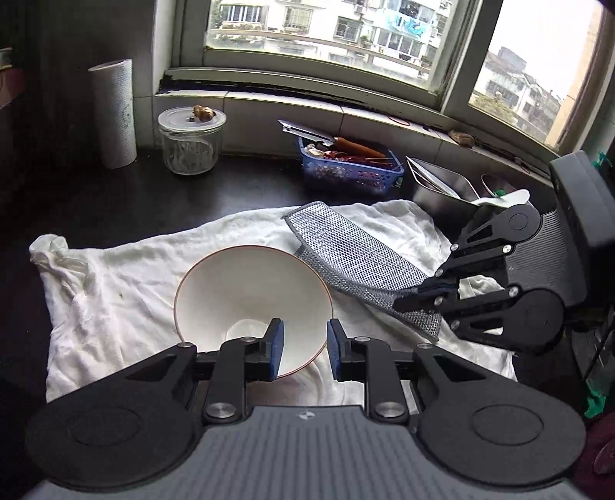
From where this photo was taken, how far away is the steel tray near <441, 184>? Give it in cm. 42.6 cm
Compute the depth of the paper towel roll near <115, 115> in camera coordinates. Give it in cm. 32.7 cm
In this image, is the white bowl near <246, 296> over 10 cm away from the camera? Write 1 for yes and 0 for no. 1
dist the blue perforated basket near <349, 169> to pixel <139, 301>? Give it in cm. 32.5 cm
So is the white towel near <127, 300> further from the camera than 10 cm, would you say? Write 1 for yes and 0 for no. 1
Compare pixel <487, 298> with the blue perforated basket near <349, 169>: which one is closer to the camera? Pixel <487, 298>
